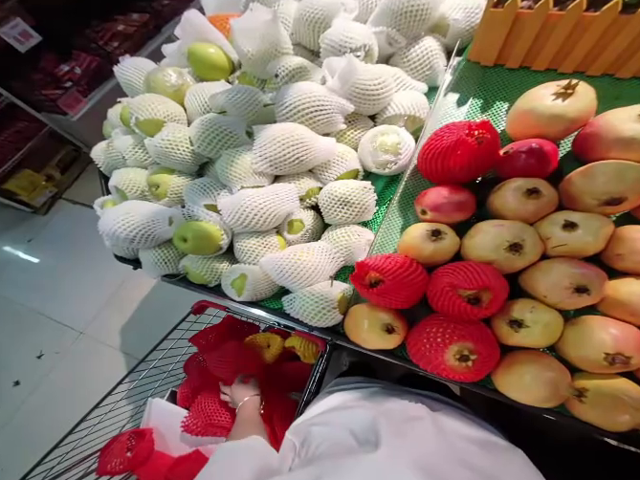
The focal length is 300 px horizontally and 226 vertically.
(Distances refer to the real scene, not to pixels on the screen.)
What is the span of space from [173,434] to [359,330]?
734 millimetres

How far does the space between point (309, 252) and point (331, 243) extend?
3.7cm

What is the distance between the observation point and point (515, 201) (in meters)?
0.40

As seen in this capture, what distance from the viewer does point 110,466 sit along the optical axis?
0.64m

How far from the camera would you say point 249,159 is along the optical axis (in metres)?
0.46

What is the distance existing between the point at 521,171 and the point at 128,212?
563 millimetres

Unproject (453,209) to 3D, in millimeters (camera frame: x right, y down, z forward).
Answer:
(179, -52, 407)

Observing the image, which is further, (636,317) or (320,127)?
(320,127)

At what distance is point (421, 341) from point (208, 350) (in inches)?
24.36

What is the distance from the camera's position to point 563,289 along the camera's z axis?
13.60 inches

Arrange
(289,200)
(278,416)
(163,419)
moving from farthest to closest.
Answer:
(163,419) → (278,416) → (289,200)

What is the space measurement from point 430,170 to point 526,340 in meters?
0.32

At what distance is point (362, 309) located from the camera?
406 mm

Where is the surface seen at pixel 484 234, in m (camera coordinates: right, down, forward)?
(0.206, -0.008, 0.376)

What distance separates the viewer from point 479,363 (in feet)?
1.09

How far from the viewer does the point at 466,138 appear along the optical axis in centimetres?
37.6

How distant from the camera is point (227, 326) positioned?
0.83 meters

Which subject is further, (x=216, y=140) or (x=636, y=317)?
(x=216, y=140)

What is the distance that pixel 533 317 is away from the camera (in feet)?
1.14

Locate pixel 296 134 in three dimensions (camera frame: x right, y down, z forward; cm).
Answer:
(-3.2, -19.6, 44.6)

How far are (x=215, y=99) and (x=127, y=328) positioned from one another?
1789 millimetres

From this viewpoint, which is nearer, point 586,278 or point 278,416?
point 586,278

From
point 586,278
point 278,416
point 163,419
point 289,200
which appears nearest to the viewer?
point 586,278
